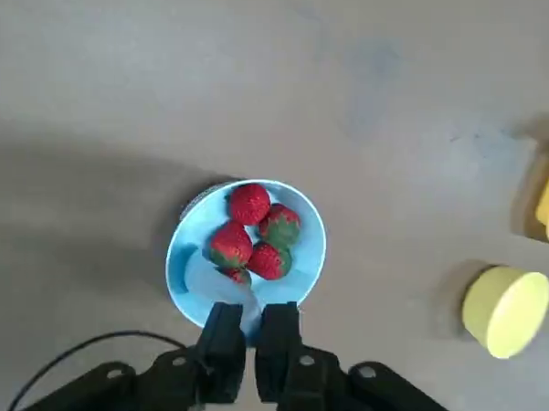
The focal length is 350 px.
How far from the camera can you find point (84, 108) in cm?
22.5

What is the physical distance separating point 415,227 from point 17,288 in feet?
1.17

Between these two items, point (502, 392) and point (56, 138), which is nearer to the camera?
point (56, 138)

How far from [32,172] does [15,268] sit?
0.218 feet

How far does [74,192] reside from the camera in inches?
9.27

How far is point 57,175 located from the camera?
0.23 metres

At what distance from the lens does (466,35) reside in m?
0.34

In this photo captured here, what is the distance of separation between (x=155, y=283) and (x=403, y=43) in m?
0.29

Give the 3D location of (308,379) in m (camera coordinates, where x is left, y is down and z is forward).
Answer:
(-0.009, 0.047, 0.094)

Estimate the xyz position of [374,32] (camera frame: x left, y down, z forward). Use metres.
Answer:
(-0.083, -0.145, 0.294)

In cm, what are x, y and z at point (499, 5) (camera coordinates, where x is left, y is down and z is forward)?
(-21.9, -19.5, 34.2)

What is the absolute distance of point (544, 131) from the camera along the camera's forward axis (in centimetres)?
42.5

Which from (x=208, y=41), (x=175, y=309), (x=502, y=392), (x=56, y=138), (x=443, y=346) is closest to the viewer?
(x=56, y=138)

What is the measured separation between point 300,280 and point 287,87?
15.4cm

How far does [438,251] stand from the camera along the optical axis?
0.41 m

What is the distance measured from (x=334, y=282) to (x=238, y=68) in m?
0.22

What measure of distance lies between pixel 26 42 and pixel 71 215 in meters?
0.11

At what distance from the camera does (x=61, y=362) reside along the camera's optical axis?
10.35 inches

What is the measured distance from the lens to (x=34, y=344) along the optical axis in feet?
0.82

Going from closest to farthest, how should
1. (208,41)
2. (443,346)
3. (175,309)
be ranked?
(208,41), (175,309), (443,346)

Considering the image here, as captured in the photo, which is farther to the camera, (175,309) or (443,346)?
(443,346)

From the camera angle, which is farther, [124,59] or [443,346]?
[443,346]

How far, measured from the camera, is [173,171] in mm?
258
